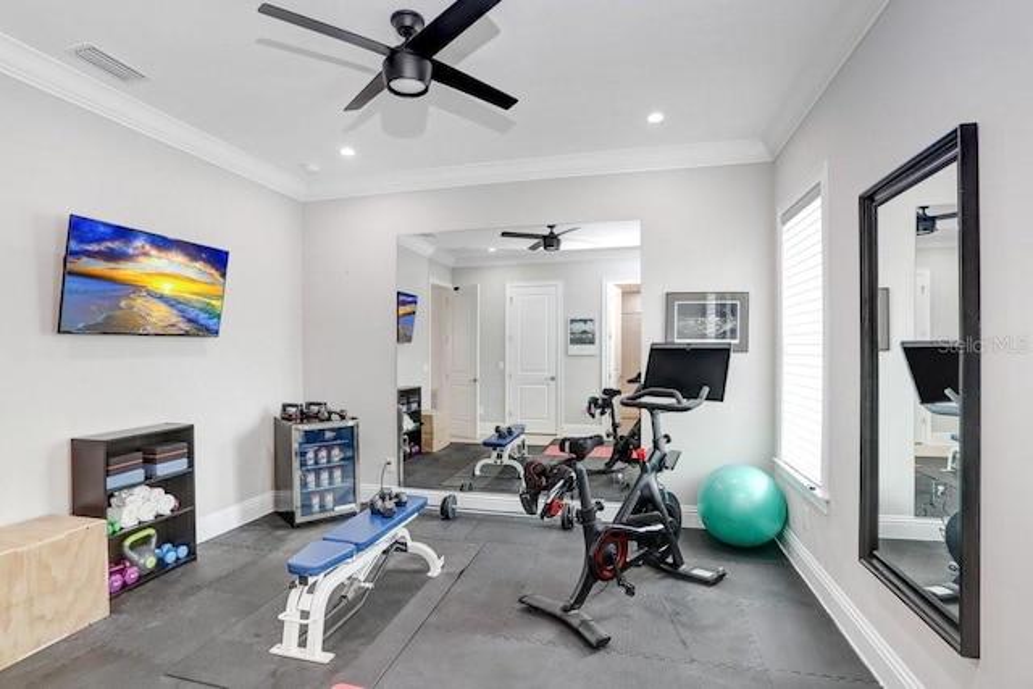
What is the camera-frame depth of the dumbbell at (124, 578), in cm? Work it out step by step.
Edge pixels: (115, 564), (115, 595)
Actual size across the view ≈ 19.5 cm
Size in pixels = 595 − 564 = 31 px
Focal length ≈ 510 px
Distance from the camera = focal length × actual size ÷ size in pixels = 510 × 19.5 ÷ 31 = 320.8 cm
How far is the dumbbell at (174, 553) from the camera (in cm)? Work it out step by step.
Edge pixels: (155, 553), (189, 553)
Actual size across the view ≈ 23.3 cm
Size in pixels = 189 − 155 = 34 px
Distance from the camera = focal length × actual size ÷ size in pixels = 510 × 23.3 ÷ 34 = 349.5 cm
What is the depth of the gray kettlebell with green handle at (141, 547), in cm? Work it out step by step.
Edge pixels: (145, 528), (145, 572)
Actual size across the view ≈ 29.0 cm
Size in pixels = 572 − 528 = 44 px
Distance from the camera = focal length × actual size ÷ size in pixels = 510 × 29.0 ÷ 44 = 336.1 cm
